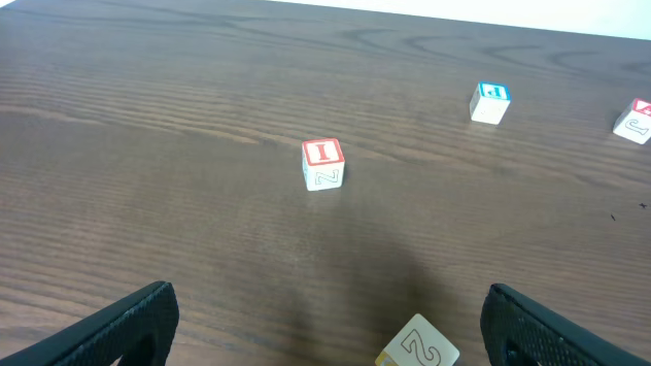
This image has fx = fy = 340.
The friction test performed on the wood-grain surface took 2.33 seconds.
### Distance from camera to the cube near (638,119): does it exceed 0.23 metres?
yes

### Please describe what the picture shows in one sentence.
The picture shows several small lettered blocks spread across a dark wood-grain surface, with two black gripper fingers visible at the lower edges.

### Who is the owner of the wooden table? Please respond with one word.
Unknown

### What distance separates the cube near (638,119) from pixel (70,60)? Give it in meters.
0.636 metres

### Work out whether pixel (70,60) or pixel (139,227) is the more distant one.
pixel (70,60)

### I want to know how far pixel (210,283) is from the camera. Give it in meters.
0.226 metres

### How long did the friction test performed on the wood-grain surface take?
2.33 seconds

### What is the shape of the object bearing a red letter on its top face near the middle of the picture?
A cube

